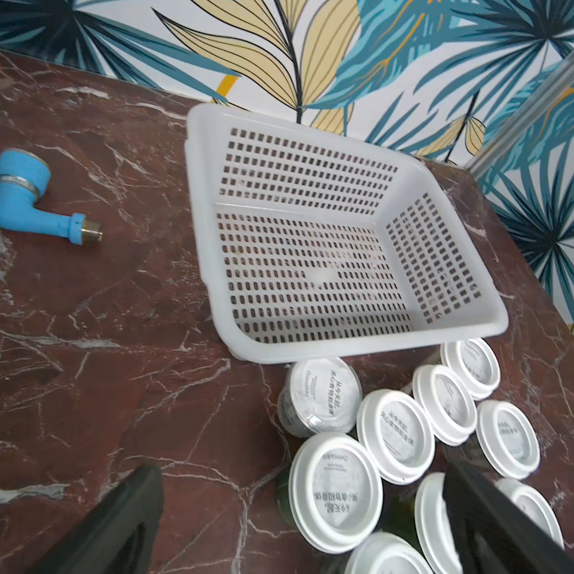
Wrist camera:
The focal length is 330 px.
How far must the jaws travel forward to reach the level of the small blue fitting?
(a) 32.5cm
(b) 21.8cm
(b) 21.8cm
According to the camera on the gripper, do we move up or down to point at the yogurt cup at (330, 480)?
(a) up
(b) down
(b) down
Which side of the fingers is the small blue fitting on, and how far over?
(a) right: 25.4cm
(b) left: 25.4cm
(b) left: 25.4cm
